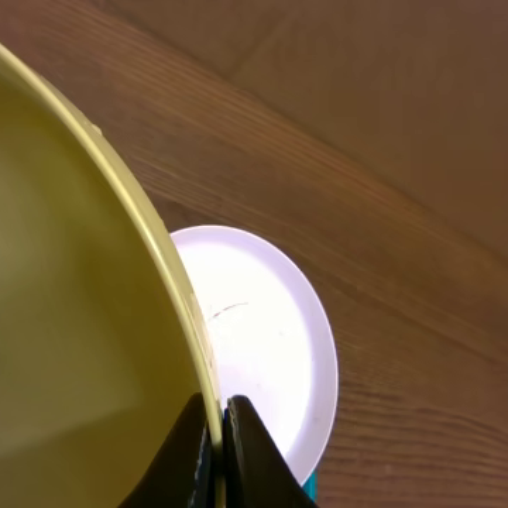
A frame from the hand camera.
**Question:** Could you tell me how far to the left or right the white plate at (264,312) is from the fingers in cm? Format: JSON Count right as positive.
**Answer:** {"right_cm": 3.3}

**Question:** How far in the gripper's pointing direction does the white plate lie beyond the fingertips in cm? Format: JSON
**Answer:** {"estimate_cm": 21.3}

